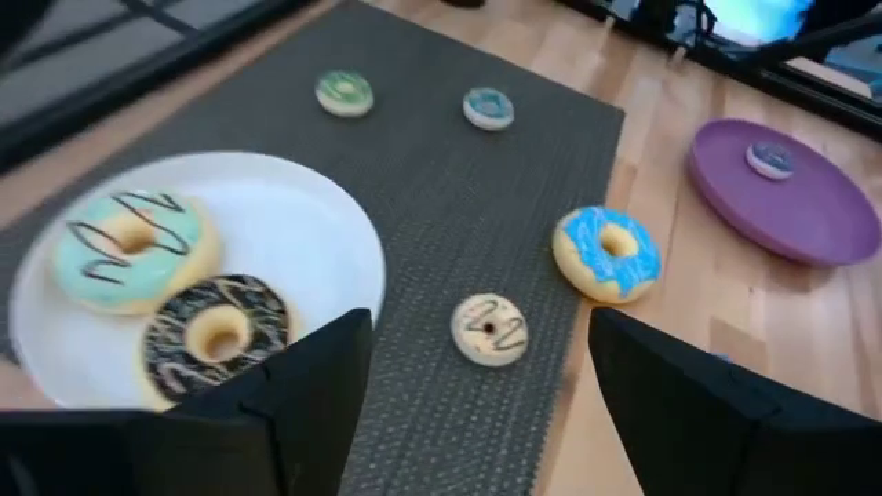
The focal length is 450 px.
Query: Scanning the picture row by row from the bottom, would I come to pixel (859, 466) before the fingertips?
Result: yes
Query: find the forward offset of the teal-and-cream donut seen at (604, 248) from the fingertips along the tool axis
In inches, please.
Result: 8.7
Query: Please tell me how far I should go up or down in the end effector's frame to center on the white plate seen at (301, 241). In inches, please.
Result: 1.6 down
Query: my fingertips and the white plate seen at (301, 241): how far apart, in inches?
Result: 8.7
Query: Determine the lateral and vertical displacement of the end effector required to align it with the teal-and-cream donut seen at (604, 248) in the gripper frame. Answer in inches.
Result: 4.3 right and 2.2 down
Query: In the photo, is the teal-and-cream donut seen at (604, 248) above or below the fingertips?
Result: above
